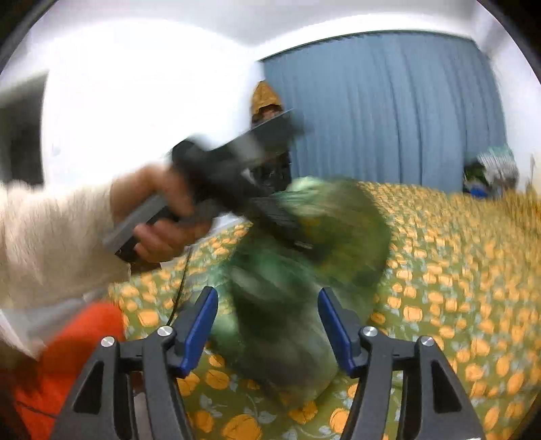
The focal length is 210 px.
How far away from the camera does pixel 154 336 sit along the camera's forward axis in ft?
0.234

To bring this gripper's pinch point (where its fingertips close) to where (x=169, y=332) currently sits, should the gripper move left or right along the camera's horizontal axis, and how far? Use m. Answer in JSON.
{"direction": "left", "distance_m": 0.043}

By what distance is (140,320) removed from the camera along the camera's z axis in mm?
363

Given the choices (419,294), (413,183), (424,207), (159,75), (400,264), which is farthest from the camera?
(413,183)

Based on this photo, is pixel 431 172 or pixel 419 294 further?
pixel 431 172

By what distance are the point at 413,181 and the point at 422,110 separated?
2.599ft

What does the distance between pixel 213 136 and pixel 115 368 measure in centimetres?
233.8

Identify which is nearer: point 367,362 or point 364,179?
point 367,362

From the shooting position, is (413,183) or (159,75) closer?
(159,75)

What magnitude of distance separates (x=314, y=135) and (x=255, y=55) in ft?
5.269

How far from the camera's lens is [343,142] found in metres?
2.115

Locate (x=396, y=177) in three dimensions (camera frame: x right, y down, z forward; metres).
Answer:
(1.392, -0.603, 1.860)

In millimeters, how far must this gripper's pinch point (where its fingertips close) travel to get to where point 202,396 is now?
221

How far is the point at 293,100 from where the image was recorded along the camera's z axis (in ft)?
7.523

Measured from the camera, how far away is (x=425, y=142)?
1.503 metres

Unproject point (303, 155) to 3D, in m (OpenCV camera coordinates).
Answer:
(0.476, -1.006, 2.520)

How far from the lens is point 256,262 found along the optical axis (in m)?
0.181

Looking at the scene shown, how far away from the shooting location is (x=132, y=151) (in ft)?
4.734

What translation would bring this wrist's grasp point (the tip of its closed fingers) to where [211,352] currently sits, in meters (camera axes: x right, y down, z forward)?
(-0.091, 0.156, 0.159)

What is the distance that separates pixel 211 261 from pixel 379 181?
2.099 metres

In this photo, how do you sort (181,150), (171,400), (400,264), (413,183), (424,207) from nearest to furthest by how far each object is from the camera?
1. (171,400)
2. (181,150)
3. (400,264)
4. (424,207)
5. (413,183)

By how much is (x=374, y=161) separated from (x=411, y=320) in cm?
213.3

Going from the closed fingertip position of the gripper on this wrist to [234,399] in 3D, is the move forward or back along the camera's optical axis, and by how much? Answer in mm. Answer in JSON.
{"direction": "forward", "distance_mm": 78}

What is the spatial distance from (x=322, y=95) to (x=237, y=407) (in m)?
2.708

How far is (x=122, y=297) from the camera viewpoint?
0.415 meters

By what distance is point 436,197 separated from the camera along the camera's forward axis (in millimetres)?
999

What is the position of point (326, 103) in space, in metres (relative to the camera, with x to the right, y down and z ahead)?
(0.704, -1.543, 2.033)
